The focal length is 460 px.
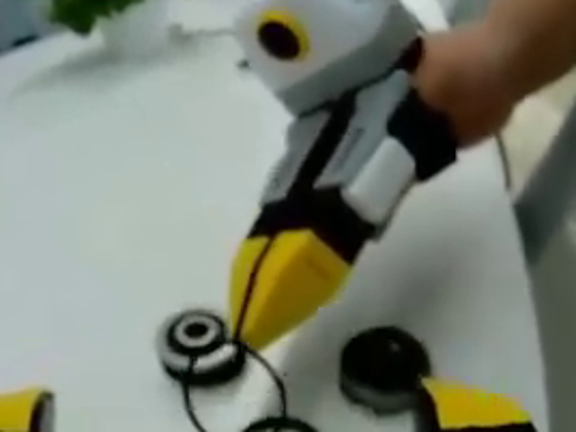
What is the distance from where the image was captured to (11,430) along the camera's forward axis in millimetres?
75

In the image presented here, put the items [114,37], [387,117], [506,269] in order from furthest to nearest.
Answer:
1. [114,37]
2. [506,269]
3. [387,117]

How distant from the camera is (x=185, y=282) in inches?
10.70

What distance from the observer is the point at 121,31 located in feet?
2.505

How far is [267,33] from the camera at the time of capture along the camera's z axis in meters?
0.208

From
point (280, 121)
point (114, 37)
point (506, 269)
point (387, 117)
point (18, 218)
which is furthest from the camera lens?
point (114, 37)

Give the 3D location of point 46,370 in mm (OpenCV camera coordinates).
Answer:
(-125, 85, 209)

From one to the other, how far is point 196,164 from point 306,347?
0.231 m

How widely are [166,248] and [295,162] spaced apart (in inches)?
4.85

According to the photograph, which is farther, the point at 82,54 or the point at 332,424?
the point at 82,54

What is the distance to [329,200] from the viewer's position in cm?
17.8

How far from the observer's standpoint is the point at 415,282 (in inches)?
10.48

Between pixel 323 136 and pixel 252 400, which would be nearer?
pixel 252 400

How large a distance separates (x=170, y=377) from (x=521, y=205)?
0.287 meters

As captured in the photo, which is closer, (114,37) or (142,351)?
(142,351)

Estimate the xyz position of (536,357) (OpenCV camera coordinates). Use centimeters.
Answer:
(13.3, 7.6, 20.9)

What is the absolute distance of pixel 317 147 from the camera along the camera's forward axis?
0.224 meters

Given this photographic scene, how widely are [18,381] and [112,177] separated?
0.229 meters

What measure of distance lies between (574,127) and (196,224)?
291mm

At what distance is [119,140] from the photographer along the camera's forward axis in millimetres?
462

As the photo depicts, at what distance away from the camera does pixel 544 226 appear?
0.311 metres

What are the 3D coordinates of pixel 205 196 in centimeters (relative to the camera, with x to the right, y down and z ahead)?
(-6.5, -1.5, 35.7)

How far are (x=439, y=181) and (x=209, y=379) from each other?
250 millimetres
